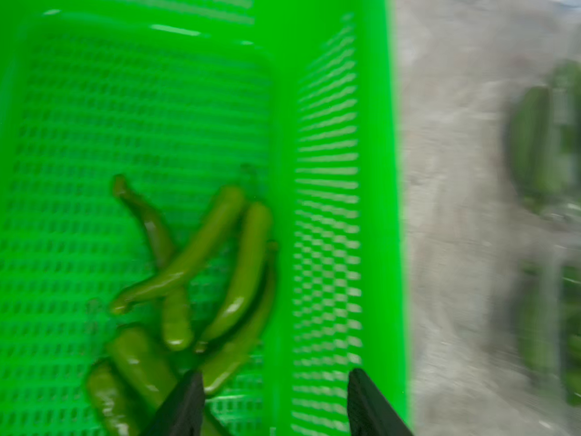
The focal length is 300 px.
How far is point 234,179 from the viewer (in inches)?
8.69

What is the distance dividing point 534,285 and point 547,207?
63 mm

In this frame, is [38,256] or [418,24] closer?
[38,256]

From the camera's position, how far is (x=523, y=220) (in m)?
0.285

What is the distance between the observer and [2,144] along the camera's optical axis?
182mm

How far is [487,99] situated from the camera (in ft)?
0.973

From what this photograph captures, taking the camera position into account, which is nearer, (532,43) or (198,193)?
(198,193)

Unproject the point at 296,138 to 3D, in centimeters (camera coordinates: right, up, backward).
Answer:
(0.4, 5.4, -21.7)

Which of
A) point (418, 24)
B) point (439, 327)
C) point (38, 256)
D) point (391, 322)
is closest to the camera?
point (391, 322)

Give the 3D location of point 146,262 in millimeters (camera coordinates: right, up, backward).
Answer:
(-97, -28, -196)

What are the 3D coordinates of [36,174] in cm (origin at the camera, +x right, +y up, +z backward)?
(-16.7, 2.7, -18.7)

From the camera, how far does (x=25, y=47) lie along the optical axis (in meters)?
0.194

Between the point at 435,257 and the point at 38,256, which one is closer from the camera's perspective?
the point at 38,256

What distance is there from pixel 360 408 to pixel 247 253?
0.400 ft

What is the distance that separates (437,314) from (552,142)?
16.7 cm

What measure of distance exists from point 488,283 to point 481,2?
0.882ft

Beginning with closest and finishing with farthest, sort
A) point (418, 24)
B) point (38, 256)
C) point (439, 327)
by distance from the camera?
1. point (38, 256)
2. point (439, 327)
3. point (418, 24)

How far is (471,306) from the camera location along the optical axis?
0.259 m

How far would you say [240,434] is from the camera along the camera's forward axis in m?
0.196

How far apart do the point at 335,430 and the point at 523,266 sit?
229mm

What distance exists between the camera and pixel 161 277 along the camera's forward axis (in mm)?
171

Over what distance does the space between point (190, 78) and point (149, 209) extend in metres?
0.105

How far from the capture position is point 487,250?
271 mm
